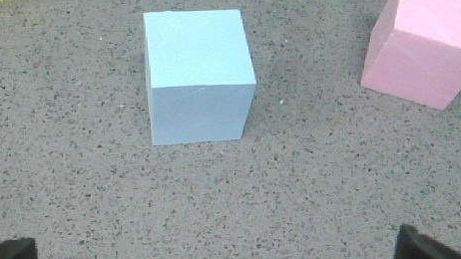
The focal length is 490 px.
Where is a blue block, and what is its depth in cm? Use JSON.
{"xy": [201, 78], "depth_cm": 27.6}
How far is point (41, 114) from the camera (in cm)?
32.5
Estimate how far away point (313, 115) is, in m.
0.347
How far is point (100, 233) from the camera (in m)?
0.286
